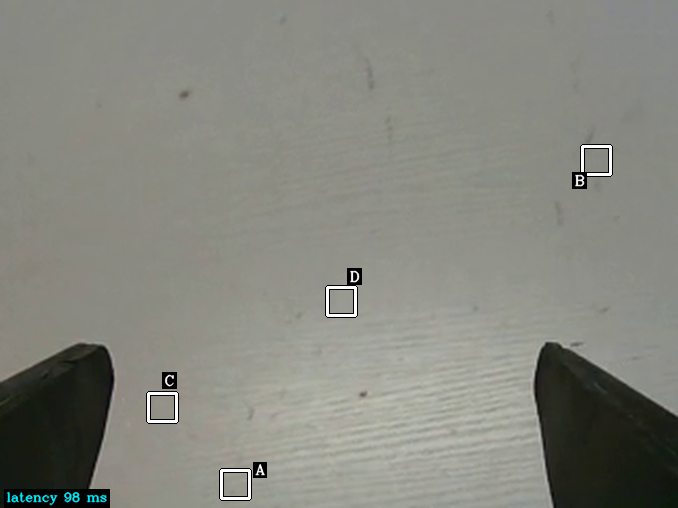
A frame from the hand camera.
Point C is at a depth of 0.423 m.
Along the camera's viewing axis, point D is 0.422 m out.
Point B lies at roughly 0.418 m from the camera.
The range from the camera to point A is 0.401 m.
